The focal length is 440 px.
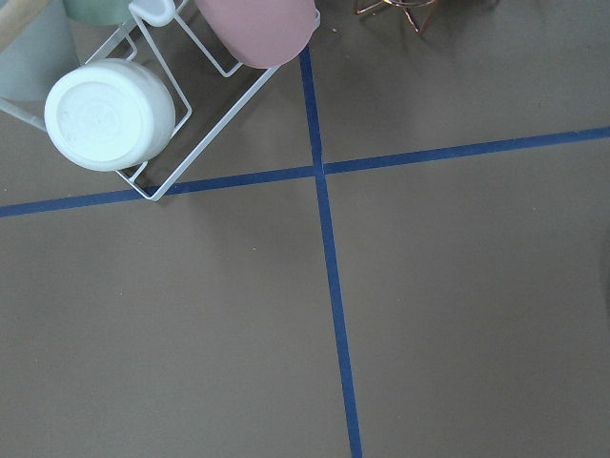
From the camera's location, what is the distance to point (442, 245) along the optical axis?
15.57 inches

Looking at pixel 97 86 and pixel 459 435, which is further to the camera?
pixel 459 435

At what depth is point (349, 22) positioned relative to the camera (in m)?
0.41

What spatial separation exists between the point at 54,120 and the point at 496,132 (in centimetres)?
34.7

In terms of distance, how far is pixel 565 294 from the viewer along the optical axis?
39.1 centimetres

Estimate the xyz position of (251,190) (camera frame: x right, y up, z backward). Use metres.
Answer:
(-0.049, 0.037, -0.402)

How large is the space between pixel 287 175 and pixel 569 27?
0.951 feet

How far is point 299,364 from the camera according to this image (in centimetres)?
39.4

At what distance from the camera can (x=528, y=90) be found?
1.310 ft

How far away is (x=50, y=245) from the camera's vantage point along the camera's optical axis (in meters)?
0.40

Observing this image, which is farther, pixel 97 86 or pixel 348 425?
pixel 348 425

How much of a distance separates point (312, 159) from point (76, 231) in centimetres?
22.4

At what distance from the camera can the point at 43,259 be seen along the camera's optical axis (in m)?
0.40

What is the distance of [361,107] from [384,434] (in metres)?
0.29

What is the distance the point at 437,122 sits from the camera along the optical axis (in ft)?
1.31

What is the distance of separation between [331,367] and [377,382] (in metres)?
0.04

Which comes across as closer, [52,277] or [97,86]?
[97,86]

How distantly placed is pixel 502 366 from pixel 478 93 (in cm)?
24.5

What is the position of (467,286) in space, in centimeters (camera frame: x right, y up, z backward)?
(14.4, -4.9, -39.4)

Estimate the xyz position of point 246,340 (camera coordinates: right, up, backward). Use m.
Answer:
(-0.053, -0.097, -0.396)

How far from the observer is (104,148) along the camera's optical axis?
250 mm
